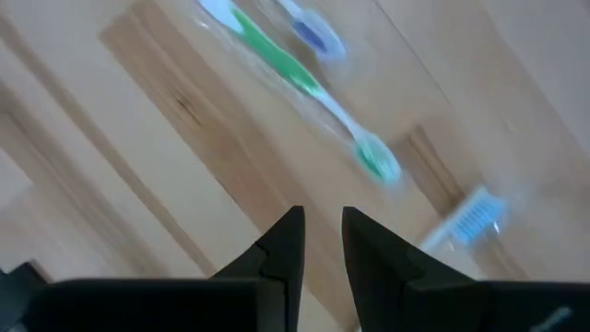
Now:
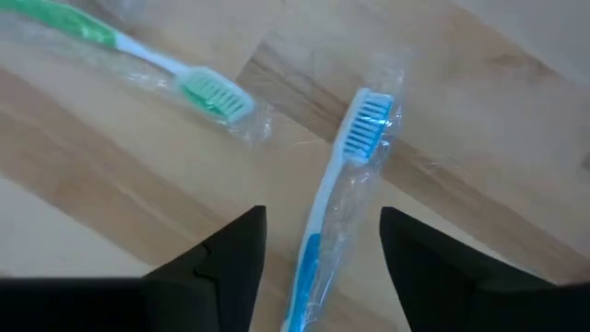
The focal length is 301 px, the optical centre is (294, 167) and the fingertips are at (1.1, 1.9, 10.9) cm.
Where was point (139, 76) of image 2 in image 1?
[326, 126]
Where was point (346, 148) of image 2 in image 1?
[455, 227]
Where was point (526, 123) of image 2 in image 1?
out of view
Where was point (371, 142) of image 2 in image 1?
[475, 232]
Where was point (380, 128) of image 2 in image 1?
[486, 224]
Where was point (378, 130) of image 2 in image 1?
[484, 225]
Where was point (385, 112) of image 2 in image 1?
[494, 214]
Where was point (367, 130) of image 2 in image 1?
[475, 221]
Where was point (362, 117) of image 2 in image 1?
[475, 210]
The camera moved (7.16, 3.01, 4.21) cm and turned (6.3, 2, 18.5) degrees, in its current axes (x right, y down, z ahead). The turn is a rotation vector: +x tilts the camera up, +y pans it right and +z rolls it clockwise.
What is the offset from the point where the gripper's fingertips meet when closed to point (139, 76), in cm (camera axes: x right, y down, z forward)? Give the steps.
Match in image 1: (326, 126)
Lens distortion: small
Without the rotation = (326, 126) rotated by (-6.3, -2, -18.5) degrees = (306, 153)
Parallax in x = 306 - 139 = 167 px
Pixels from centre = 306 - 294 = 12 px
Depth = (focal length × move right - pixels from centre × move ahead) / parallax = (301 × 7.16 - 12 × 4.21) / 167 = (2155.16 - 50.52) / 167 = 2104.64 / 167 = 12.6 cm
Right of the camera = (x - centre x) × depth / focal length = (139 - 294) × 12.6 / 301 = -6.5 cm
Down from the camera = (y - centre y) × depth / focal length = (76 - 167) × 12.6 / 301 = -3.8 cm
Offset = (right, down, depth) - fingertips = (-6.5, -3.8, 12.6) - (1.1, 1.9, 10.9) = (-7.6, -5.7, 1.7) cm
Between the fingers? no
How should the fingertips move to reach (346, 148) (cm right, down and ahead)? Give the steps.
Match in image 1: (455, 227)
Lens distortion: small
Without the rotation = (455, 227) rotated by (-6.3, -2, -18.5) degrees = (461, 207)
Parallax in x = 461 - 346 = 115 px
Pixels from centre = 461 - 294 = 167 px
Depth = (focal length × move right - pixels from centre × move ahead) / parallax = (301 × 7.16 - 167 × 4.21) / 115 = (2155.16 - 703.07) / 115 = 1452.09 / 115 = 12.6 cm
Right of the camera = (x - centre x) × depth / focal length = (346 - 294) × 12.6 / 301 = 2.2 cm
Down from the camera = (y - centre y) × depth / focal length = (148 - 167) × 12.6 / 301 = -0.8 cm
Offset = (right, down, depth) - fingertips = (2.2, -0.8, 12.6) - (1.1, 1.9, 10.9) = (1.1, -2.7, 1.7) cm
Between the fingers? no
